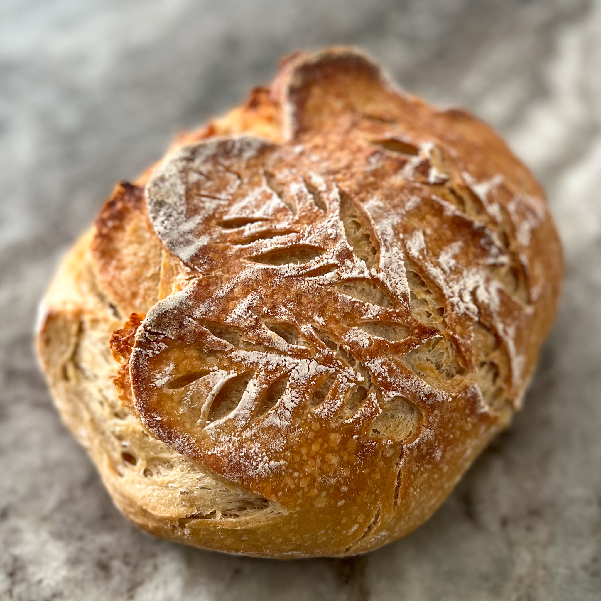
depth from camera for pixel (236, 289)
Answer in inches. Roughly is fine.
15 inches.
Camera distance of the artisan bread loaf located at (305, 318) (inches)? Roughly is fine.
The depth is 15 inches.
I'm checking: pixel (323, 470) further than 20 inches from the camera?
No
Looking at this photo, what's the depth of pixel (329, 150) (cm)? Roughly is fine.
Somewhere near 42 centimeters.
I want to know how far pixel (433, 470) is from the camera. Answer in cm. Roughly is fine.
Looks like 39 centimeters.
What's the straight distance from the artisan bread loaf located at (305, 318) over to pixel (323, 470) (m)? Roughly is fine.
Around 0.06 meters.
